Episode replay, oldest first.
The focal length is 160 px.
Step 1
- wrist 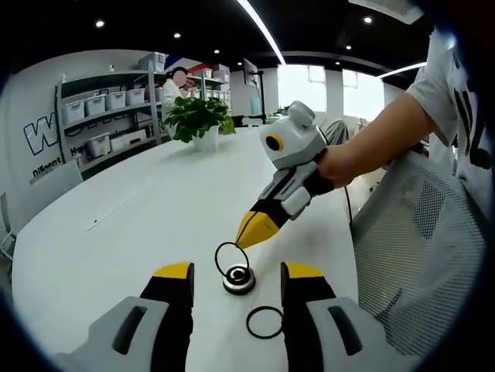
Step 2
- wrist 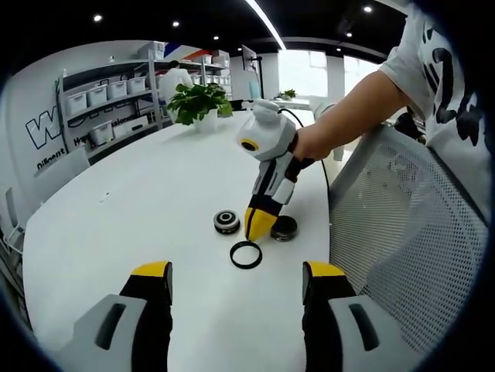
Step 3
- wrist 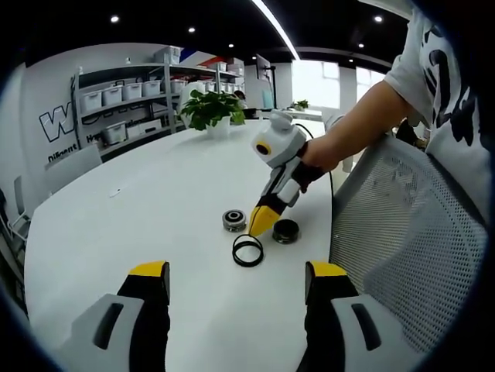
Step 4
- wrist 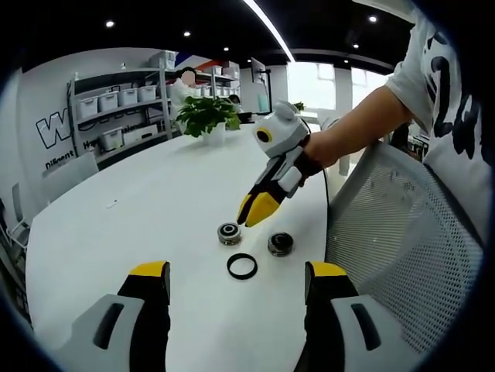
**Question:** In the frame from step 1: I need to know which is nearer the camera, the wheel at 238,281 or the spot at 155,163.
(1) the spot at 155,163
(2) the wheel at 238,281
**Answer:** 2

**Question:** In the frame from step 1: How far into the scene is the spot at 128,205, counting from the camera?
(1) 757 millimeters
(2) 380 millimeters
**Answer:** 2

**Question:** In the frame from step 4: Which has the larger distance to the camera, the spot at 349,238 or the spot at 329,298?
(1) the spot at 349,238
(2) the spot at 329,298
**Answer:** 1

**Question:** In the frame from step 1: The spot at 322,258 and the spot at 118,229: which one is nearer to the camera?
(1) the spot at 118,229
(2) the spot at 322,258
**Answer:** 2

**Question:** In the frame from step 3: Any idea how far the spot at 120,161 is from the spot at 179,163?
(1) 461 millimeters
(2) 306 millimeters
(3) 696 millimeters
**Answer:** 1

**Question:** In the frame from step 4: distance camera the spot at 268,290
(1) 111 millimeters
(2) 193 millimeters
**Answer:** 2

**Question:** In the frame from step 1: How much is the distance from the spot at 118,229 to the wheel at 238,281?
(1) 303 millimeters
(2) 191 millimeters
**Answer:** 1

